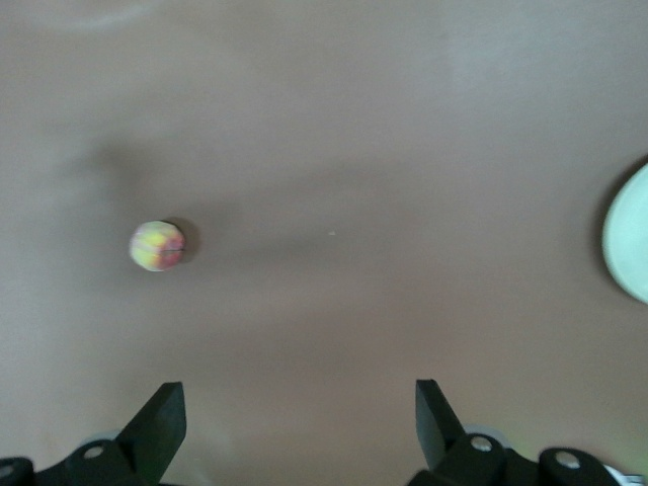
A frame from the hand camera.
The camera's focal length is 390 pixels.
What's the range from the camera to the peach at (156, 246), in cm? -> The depth is 59.4 centimeters.
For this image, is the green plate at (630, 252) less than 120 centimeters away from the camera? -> yes
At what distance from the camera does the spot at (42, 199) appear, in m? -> I'd estimate 0.689 meters.
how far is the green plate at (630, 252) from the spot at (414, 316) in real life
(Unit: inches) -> That's roughly 11.7 inches.
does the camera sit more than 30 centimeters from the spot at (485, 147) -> yes
